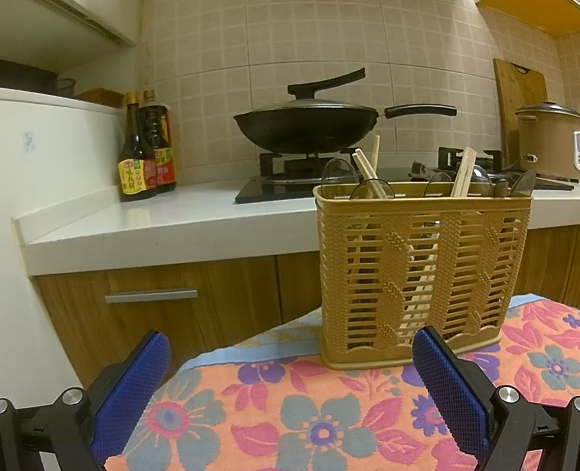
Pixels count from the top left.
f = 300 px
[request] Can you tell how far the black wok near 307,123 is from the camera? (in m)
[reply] about 0.523 meters
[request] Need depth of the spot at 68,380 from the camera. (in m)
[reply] about 0.386 meters
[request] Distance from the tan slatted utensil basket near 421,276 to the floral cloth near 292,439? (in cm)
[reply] about 15.0 centimeters
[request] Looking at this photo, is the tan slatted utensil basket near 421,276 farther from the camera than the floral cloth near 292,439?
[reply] yes
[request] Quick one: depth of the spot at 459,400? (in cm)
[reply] about 6.4 centimeters
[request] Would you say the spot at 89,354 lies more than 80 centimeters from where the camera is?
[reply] no
